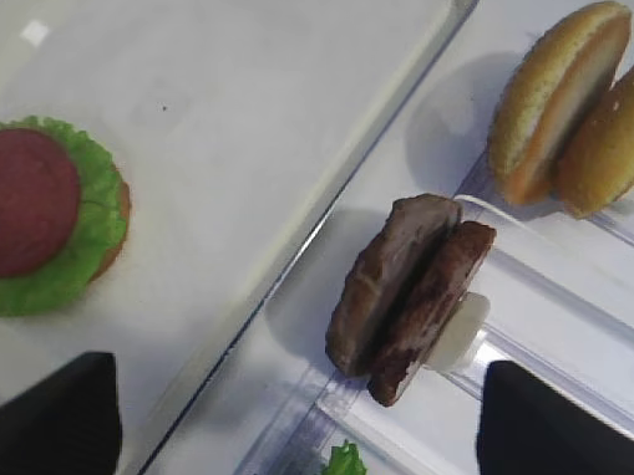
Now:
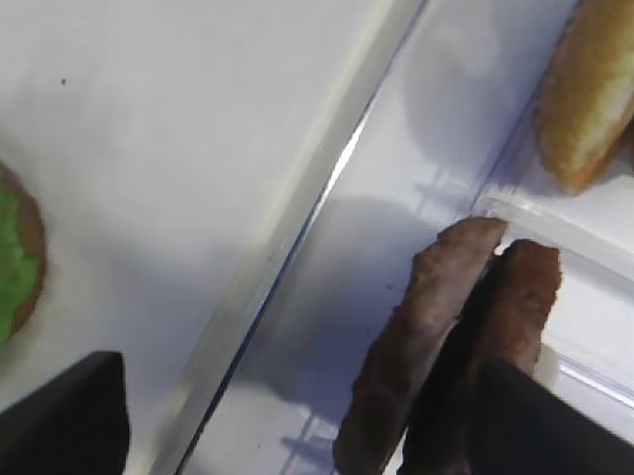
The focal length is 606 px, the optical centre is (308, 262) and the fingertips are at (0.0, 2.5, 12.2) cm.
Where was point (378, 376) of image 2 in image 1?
[362, 269]
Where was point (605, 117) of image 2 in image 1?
[522, 134]
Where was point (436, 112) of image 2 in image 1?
[427, 154]
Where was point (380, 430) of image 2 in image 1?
[360, 302]
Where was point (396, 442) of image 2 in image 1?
[369, 321]
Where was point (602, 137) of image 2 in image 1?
[521, 147]
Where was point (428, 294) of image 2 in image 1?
[399, 219]
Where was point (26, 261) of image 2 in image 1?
[119, 221]
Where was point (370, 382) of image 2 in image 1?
[356, 273]
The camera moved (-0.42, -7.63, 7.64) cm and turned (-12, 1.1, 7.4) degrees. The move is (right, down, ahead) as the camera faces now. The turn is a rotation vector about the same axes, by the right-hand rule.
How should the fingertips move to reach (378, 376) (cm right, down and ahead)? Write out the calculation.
Match in image 1: (362, 269)
Lens distortion: small
Corrected for the turn = (362, 269) rotated by (12, -1.1, -7.4) degrees = (343, 134)
Parallax in y = 134 − 376 = -242 px
Pixels from centre = 134 − 262 = -128 px
Depth = (focal length × move down − pixels from centre × move ahead) ÷ parallax = (606 × (-7.63) − (-128) × 7.64) ÷ (-242) = (-4623.78 − (-977.92)) ÷ (-242) = -3645.86 ÷ (-242) = 15.1 cm
Right of the camera = (x − centre x) × depth ÷ focal length = (378 − 308) × 15.1 ÷ 606 = 1.7 cm
Down from the camera = (y − centre y) × depth ÷ focal length = (376 − 262) × 15.1 ÷ 606 = 2.8 cm
From the fingertips = (right, down, depth) − fingertips = (1.7, 2.8, 15.1) − (0.0, 2.5, 12.2) = (1.7, 0.3, 2.9) cm
Between the fingers? no
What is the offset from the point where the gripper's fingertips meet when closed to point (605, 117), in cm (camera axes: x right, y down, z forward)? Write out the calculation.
Match in image 1: (522, 134)
Lens distortion: small
Corrected for the turn = (522, 134) rotated by (12, -1.1, -7.4) degrees = (496, -34)
Parallax in y = -34 − 117 = -151 px
Pixels from centre = -34 − 262 = -296 px
Depth = (focal length × move down − pixels from centre × move ahead) ÷ parallax = (606 × (-7.63) − (-296) × 7.64) ÷ (-151) = (-4623.78 − (-2261.44)) ÷ (-151) = -2362.34 ÷ (-151) = 15.6 cm
Right of the camera = (x − centre x) × depth ÷ focal length = (605 − 308) × 15.6 ÷ 606 = 7.6 cm
Down from the camera = (y − centre y) × depth ÷ focal length = (117 − 262) × 15.6 ÷ 606 = -3.7 cm
From the fingertips = (right, down, depth) − fingertips = (7.6, -3.7, 15.6) − (0.0, 2.5, 12.2) = (7.6, -6.2, 3.4) cm
Between the fingers? no
